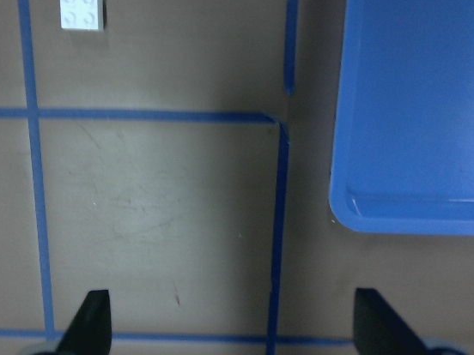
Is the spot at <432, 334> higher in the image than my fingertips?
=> No.
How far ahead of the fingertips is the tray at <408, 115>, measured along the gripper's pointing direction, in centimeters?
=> 22.8 cm more.
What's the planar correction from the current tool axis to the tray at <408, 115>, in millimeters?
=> Go 180 mm to the right and 66 mm up.
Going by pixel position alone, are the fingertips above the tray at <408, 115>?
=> No.
